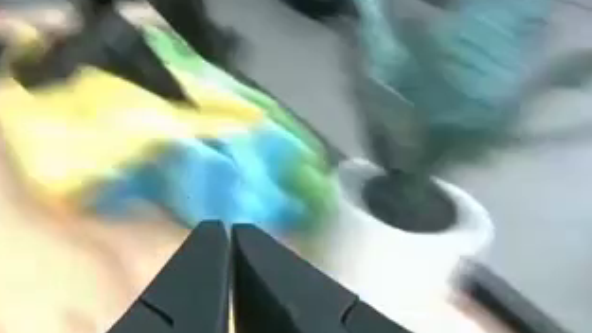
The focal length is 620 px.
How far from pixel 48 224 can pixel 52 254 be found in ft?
0.117

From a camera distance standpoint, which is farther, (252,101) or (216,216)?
(252,101)

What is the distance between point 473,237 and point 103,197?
10.98 inches

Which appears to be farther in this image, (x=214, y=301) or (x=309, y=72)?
(x=309, y=72)

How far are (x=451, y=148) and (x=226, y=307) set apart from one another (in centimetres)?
34.3

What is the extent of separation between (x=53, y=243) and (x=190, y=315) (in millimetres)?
399

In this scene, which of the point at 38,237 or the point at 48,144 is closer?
the point at 38,237

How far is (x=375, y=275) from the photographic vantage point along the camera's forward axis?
436 millimetres

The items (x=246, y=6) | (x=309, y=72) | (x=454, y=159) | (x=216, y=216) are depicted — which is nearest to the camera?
(x=454, y=159)

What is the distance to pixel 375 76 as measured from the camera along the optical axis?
41.7 cm

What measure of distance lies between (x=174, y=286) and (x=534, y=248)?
2.290 meters

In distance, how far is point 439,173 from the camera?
0.417 meters

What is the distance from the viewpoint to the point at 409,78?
42.0 centimetres

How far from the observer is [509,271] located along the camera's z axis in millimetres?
2078

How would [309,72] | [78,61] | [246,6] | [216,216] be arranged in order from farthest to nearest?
[246,6] → [309,72] → [216,216] → [78,61]

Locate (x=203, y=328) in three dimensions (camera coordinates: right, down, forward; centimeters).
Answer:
(-1.0, 1.8, 6.7)

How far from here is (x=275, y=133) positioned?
1.842ft

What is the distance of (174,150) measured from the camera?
0.487 meters

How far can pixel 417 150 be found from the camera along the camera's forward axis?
0.405 meters

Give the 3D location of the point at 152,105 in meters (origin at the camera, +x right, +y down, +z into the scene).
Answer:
(-0.136, -0.058, 0.566)

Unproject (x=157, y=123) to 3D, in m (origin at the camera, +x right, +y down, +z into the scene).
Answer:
(-0.123, -0.038, 0.534)

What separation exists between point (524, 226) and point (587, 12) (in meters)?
3.070

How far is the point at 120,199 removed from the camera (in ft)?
1.606
